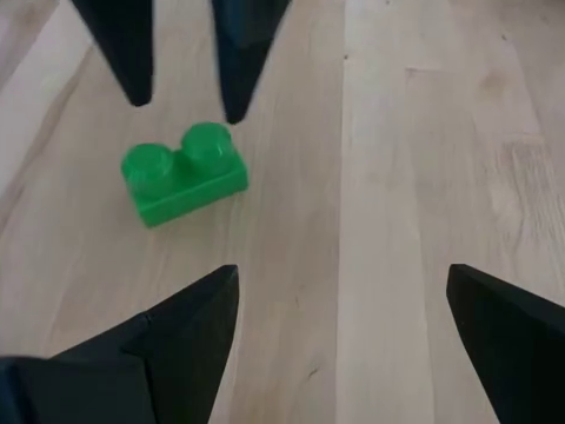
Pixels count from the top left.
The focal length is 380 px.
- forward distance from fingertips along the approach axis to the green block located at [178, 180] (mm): 102
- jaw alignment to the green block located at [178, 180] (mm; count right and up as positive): (-80, 1)
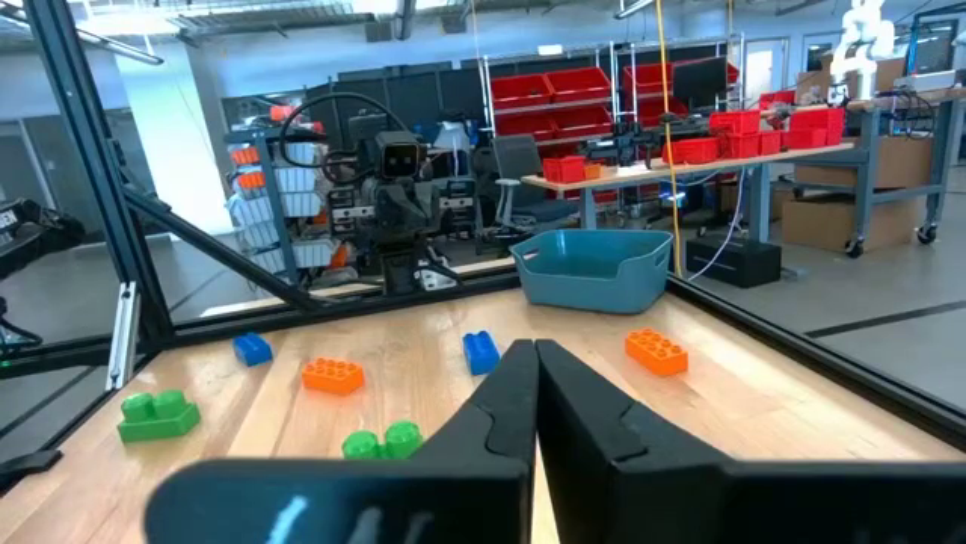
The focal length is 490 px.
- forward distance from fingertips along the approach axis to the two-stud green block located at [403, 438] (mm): 202
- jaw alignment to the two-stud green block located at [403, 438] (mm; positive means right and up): (-72, -187)
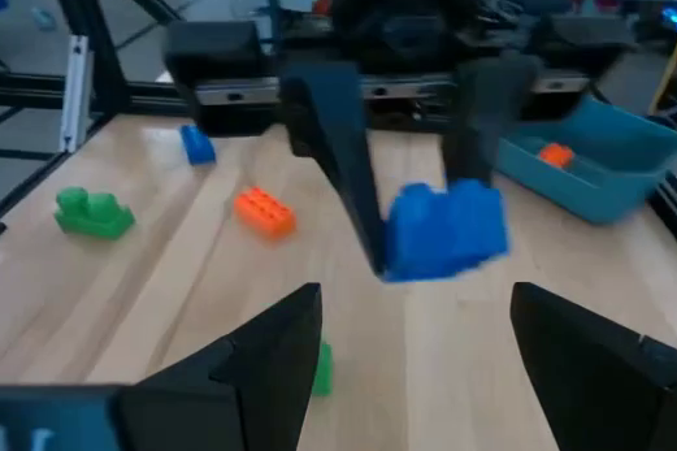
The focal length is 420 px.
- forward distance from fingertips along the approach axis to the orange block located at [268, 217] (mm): 296
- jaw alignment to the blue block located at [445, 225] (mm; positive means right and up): (11, 10)
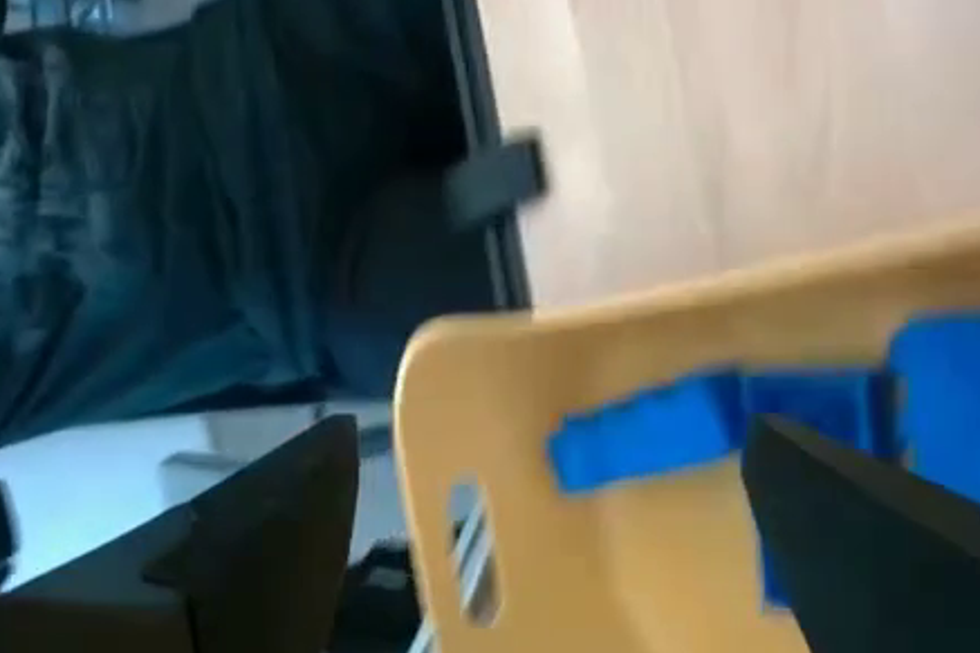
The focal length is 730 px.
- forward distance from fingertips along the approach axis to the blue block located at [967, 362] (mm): 44
